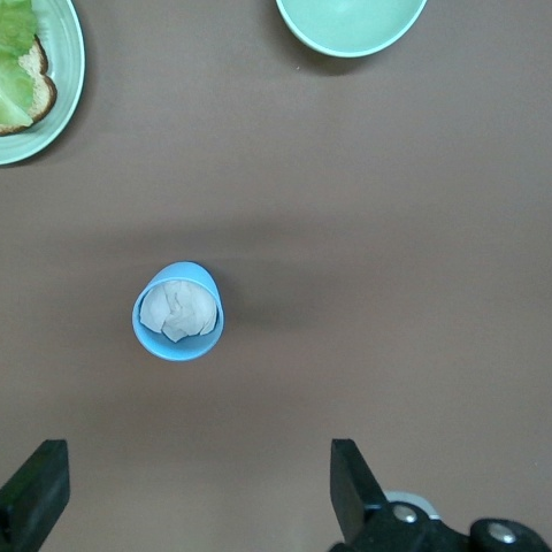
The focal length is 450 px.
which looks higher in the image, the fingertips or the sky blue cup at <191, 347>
the sky blue cup at <191, 347>

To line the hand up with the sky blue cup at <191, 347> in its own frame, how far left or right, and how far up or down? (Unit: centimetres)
left by 2.5; down by 2.3

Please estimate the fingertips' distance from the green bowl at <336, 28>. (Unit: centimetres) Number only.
39.1

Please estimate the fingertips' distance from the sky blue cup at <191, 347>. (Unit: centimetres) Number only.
25.7

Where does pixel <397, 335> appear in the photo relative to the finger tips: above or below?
above

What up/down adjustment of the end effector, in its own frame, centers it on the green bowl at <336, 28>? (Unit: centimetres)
up by 27.0

